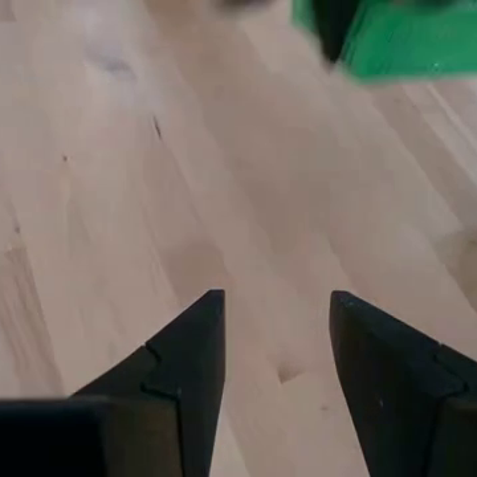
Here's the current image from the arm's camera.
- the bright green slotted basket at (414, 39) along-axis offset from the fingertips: 21.5 centimetres
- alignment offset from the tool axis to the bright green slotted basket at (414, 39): right: 10.2 centimetres, up: 7.9 centimetres
